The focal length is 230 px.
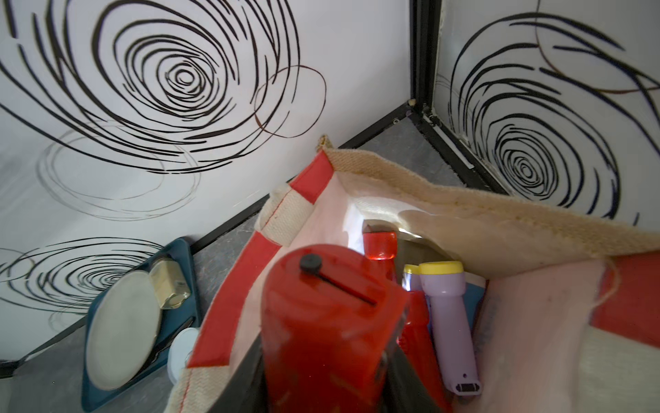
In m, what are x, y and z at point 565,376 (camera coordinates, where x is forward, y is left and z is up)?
(0.115, -0.122, -0.080)

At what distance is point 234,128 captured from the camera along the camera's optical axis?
14.26 inches

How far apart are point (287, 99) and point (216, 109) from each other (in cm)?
10.5

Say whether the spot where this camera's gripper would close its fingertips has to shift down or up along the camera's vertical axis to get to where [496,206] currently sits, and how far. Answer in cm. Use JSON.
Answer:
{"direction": "up", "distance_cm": 5.0}

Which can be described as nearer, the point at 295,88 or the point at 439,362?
the point at 439,362

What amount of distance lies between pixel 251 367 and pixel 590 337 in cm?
15.3

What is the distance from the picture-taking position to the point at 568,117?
22.5 centimetres

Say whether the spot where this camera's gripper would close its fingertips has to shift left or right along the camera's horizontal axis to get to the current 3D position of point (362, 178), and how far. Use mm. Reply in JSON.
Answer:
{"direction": "right", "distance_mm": 30}

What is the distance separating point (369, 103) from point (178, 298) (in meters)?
0.50

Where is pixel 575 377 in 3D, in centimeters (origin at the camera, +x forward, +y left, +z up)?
(11.1, -12.1, -7.7)

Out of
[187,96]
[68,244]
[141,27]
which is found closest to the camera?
[141,27]

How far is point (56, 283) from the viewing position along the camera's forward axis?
483mm

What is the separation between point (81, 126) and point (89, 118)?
1.5 cm

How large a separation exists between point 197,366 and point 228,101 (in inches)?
11.73

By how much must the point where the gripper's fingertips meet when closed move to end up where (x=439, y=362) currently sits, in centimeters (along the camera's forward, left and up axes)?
(14.8, -12.3, -10.4)

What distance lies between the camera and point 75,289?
1.700ft

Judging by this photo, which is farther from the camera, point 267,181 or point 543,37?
point 267,181

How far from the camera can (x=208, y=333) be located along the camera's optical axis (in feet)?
0.54

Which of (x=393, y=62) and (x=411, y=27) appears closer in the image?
(x=411, y=27)

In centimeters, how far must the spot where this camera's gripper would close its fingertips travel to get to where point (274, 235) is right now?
9.5

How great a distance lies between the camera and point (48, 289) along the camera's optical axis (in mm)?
488

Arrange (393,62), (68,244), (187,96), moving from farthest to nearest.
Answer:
(68,244), (393,62), (187,96)

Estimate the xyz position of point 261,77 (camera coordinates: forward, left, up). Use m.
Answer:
(0.318, 0.085, 0.164)

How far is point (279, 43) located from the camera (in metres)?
0.29

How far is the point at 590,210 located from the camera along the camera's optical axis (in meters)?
0.25

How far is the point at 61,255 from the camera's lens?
432mm

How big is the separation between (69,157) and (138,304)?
317 millimetres
